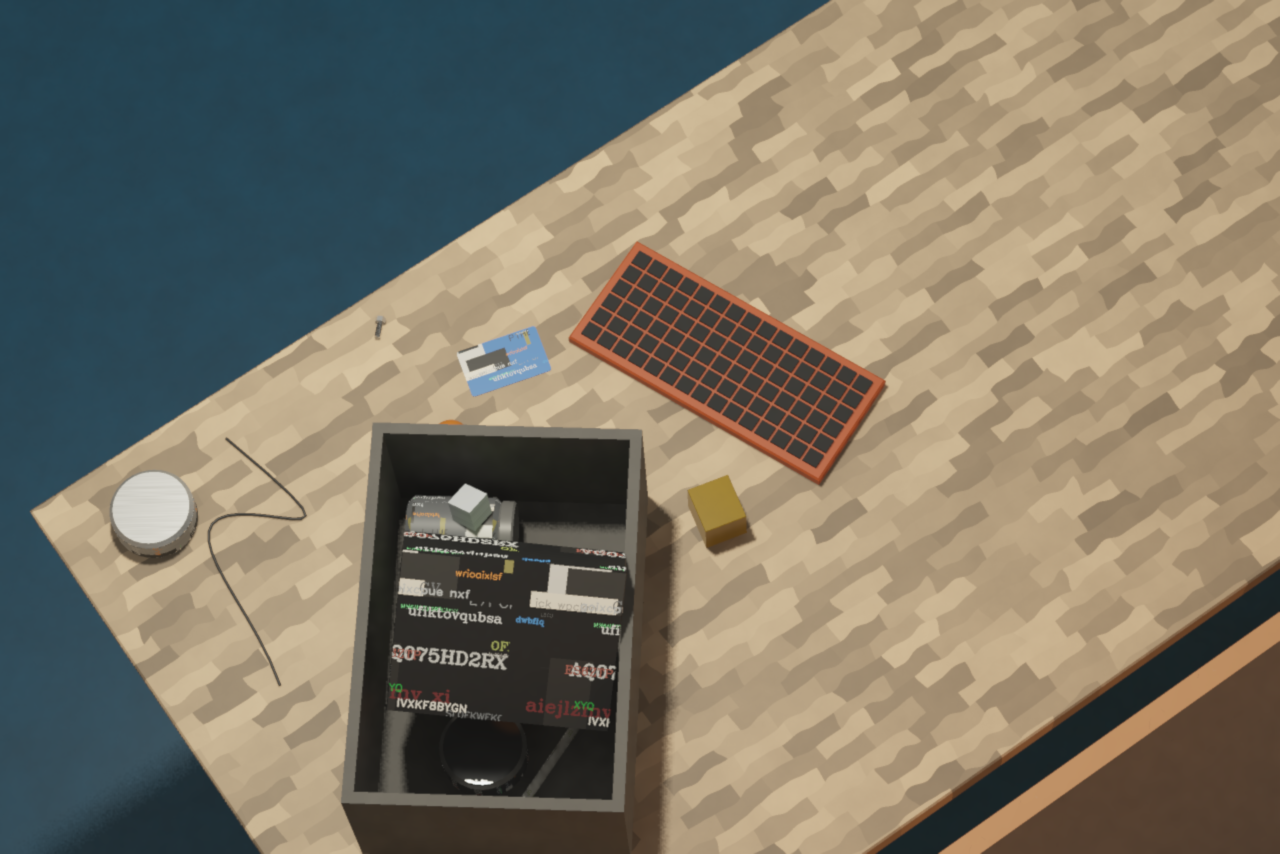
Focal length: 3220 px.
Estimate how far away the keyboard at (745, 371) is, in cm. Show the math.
Real span ≈ 30.0 cm
Edges: (602, 289), (852, 433)
Apparent span = √((852 − 602)² + (433 − 289)²) = 289 px
Distance = focal length × real span ÷ apparent span = 3220 × 30.0 ÷ 289 = 334.3 cm
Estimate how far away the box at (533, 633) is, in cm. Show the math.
Real span ≈ 20.9 cm
Edges: (395, 620), (618, 642)
Apparent span = √((618 − 395)² + (642 − 620)²) = 224 px
Distance = focal length × real span ÷ apparent span = 3220 × 20.9 ÷ 224 = 300.4 cm
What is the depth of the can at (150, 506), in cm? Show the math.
Real span ≈ 9.0 cm
Edges: (134, 474), (173, 552)
Apparent span = √((173 − 134)² + (552 − 474)²) = 87 px
Distance = focal length × real span ÷ apparent span = 3220 × 9.0 ÷ 87 = 333.1 cm
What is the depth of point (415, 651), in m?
2.995
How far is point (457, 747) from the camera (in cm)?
310.9
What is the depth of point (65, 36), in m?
4.449
